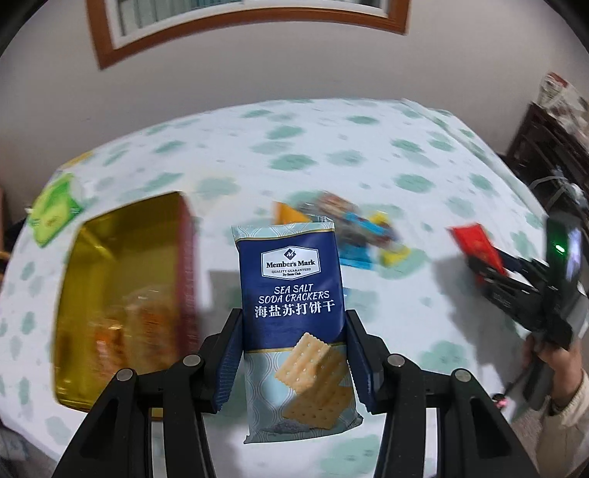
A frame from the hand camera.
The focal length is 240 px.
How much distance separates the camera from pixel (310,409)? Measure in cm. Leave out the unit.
8.6
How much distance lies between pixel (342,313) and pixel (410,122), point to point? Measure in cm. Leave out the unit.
54.6
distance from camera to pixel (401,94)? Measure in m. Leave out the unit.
1.073
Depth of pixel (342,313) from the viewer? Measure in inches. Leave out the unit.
4.3
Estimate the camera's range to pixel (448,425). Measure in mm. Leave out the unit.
45
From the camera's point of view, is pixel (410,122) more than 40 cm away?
yes
